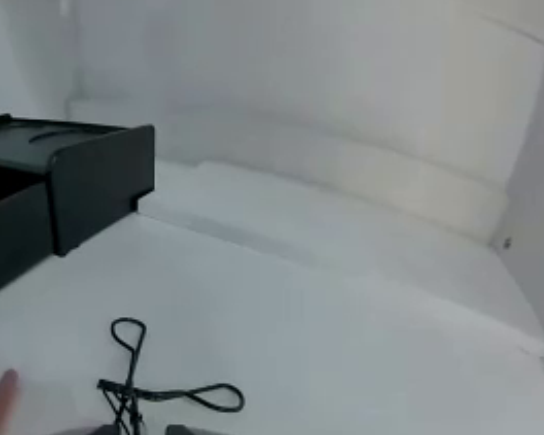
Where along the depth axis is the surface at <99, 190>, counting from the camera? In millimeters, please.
~229 mm
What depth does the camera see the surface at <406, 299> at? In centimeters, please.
~25.0 cm
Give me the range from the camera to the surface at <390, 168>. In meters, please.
~0.425 m
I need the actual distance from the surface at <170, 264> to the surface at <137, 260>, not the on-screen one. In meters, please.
~0.025 m
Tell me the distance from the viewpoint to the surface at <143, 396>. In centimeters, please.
~11.8 cm
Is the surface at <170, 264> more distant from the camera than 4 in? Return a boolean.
True
